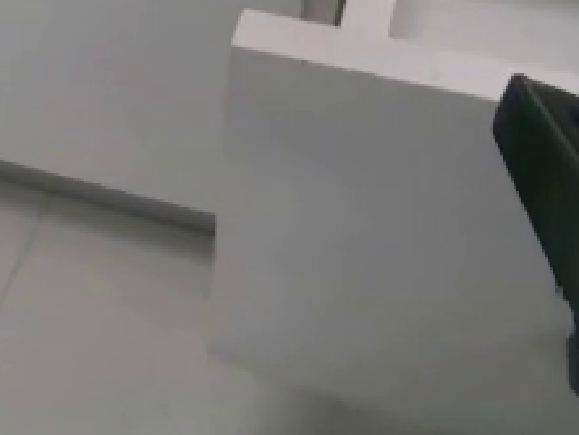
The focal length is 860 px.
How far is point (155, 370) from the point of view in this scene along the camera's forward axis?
752 mm

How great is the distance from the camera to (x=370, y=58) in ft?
0.856

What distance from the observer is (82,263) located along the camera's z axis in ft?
2.632

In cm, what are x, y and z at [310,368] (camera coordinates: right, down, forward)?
(0.7, 6.7, 40.0)

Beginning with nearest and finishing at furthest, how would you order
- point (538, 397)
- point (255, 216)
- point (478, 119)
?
point (478, 119), point (255, 216), point (538, 397)

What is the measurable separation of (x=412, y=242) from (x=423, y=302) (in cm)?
3.6

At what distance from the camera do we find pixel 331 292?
0.347 meters

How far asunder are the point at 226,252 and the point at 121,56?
303 mm

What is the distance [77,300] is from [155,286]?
0.074 meters

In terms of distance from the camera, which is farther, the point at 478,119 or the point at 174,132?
the point at 174,132

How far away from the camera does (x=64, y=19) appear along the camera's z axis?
0.580m

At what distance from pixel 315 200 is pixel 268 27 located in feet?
0.225

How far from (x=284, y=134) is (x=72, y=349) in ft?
1.731

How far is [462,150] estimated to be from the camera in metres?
0.274

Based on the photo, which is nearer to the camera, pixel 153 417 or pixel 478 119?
pixel 478 119

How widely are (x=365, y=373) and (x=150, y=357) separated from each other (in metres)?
0.403

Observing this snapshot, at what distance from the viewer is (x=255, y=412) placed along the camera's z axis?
0.739 meters

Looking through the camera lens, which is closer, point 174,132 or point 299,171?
point 299,171

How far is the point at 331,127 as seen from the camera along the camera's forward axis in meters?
0.278

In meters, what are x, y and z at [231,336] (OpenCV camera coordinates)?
(-0.028, 0.053, 0.394)

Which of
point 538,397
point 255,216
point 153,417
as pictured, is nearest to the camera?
point 255,216

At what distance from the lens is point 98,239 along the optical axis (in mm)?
816

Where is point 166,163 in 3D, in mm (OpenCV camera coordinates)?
(-102, -44, 687)
